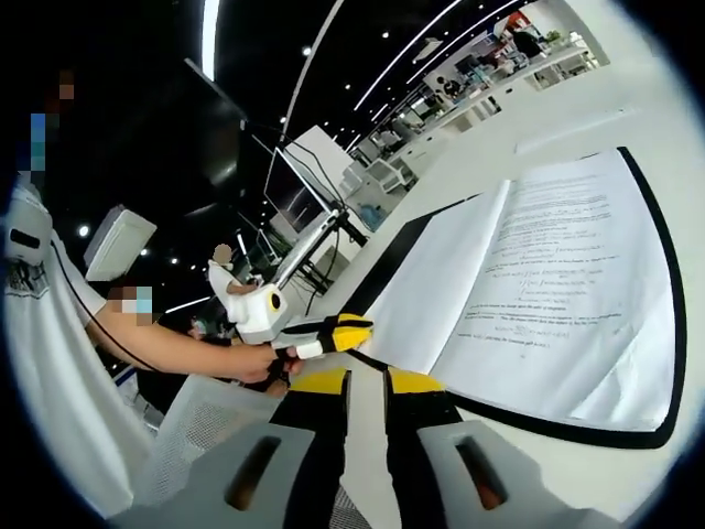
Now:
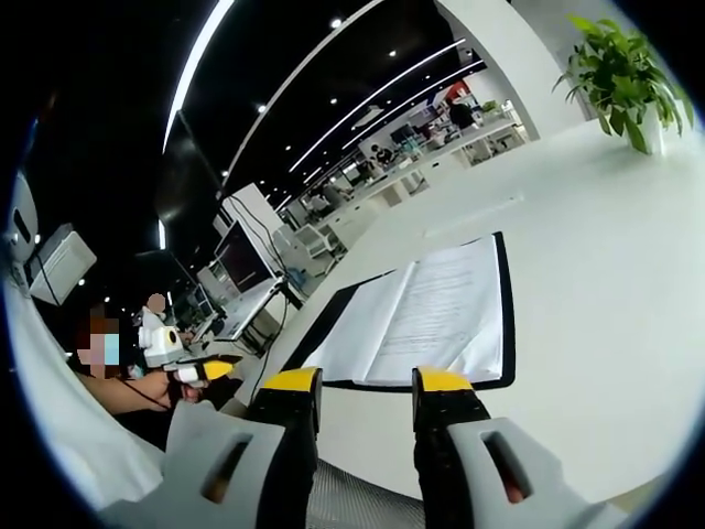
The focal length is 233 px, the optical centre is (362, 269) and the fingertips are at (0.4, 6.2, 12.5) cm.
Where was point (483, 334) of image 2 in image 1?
[650, 328]
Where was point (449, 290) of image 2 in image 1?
[578, 223]
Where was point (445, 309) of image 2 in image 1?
[576, 258]
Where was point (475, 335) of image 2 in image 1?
[638, 328]
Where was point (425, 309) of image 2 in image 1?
[540, 254]
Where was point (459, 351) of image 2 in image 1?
[612, 359]
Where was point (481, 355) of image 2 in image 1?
[648, 381]
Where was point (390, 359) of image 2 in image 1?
[477, 349]
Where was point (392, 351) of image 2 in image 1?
[482, 331]
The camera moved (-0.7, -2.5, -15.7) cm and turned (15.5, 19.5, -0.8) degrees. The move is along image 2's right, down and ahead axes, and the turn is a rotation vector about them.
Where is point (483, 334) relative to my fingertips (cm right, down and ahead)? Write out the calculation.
In image 1: (650, 328)
Lens distortion: too large to triangulate
Estimated depth ~ 23.5 cm
Right of the camera ~ 13.9 cm
Down from the camera ~ 7.4 cm
From the fingertips = (right, down, depth) - fingertips = (13.9, 7.4, 23.5) - (0.4, 6.2, 12.5) = (13.5, 1.2, 11.0) cm
Between the fingers? no
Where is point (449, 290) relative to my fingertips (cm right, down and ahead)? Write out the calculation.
In image 1: (578, 223)
Lens distortion: too large to triangulate
Estimated depth ~ 35.1 cm
Right of the camera ~ 13.9 cm
Down from the camera ~ 3.3 cm
From the fingertips = (right, down, depth) - fingertips = (13.9, 3.3, 35.1) - (0.4, 6.2, 12.5) = (13.5, -2.9, 22.6) cm
Between the fingers? no
